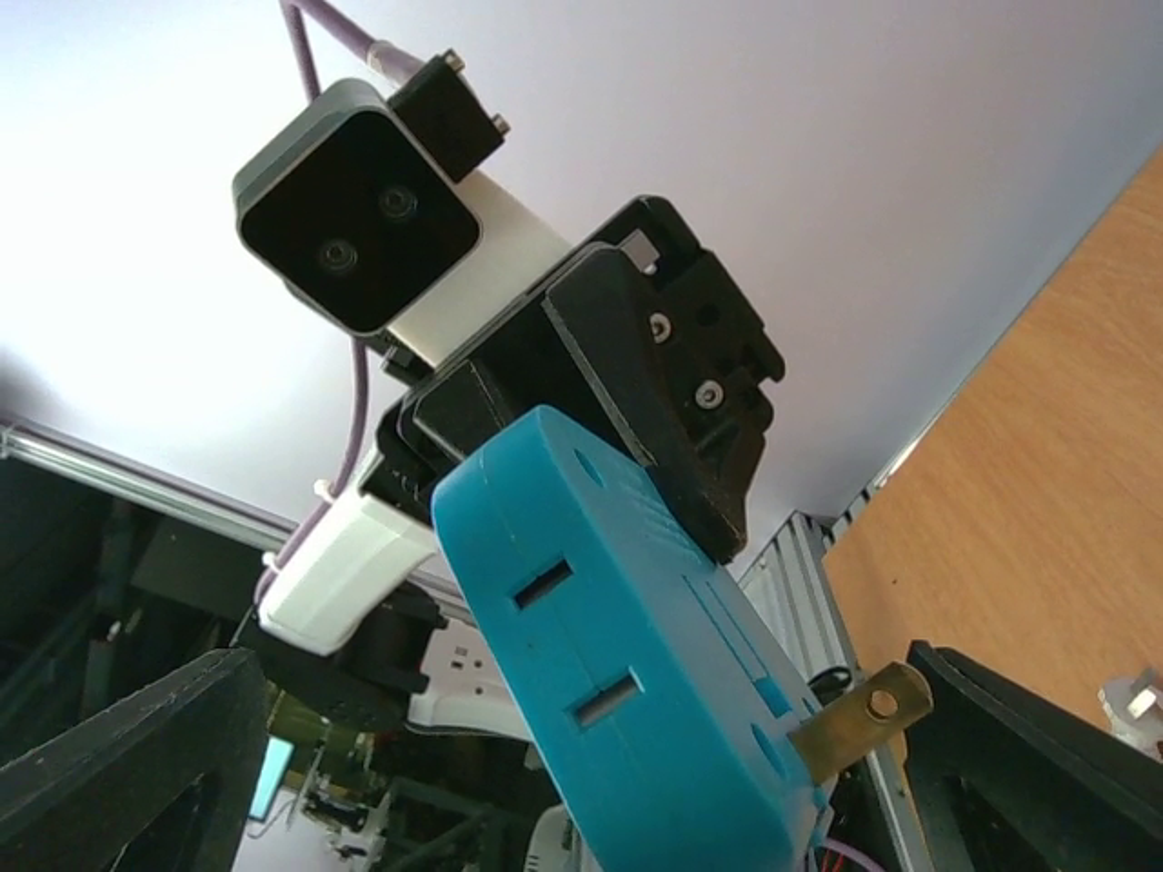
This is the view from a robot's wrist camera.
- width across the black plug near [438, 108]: 2 centimeters
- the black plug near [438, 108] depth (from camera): 16 centimeters
